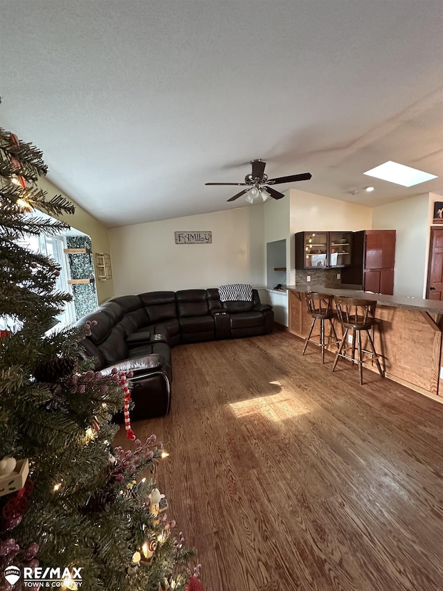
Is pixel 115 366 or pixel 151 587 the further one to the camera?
pixel 115 366

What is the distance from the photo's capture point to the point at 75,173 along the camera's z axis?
234 cm

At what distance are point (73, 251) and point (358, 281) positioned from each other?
5.05 meters

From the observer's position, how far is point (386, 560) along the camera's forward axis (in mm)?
1233

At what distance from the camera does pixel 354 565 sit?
1219 millimetres

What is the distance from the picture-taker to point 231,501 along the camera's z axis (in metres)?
1.57

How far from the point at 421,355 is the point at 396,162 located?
2651 mm

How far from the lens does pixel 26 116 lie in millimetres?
1452

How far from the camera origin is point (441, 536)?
4.36 feet

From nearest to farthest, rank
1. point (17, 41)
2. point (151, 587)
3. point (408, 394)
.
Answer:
point (151, 587) → point (17, 41) → point (408, 394)

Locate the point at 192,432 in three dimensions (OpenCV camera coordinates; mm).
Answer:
(-262, 1219, 2221)

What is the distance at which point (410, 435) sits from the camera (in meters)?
2.07

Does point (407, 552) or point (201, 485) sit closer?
point (407, 552)

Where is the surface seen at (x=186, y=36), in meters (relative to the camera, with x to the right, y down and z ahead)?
(-0.17, -1.23, 1.19)

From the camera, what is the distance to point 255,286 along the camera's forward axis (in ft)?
20.9

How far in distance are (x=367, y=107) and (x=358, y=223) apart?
3.75 meters

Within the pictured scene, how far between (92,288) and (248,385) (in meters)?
2.69

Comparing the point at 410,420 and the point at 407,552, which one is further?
the point at 410,420

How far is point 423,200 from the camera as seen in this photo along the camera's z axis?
4617mm

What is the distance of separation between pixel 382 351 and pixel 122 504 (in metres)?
3.28

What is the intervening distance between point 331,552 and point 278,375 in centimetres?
200

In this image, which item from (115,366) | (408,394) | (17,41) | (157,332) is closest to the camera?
(17,41)

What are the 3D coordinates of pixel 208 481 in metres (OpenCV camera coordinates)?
(-0.09, 1.28, 1.72)
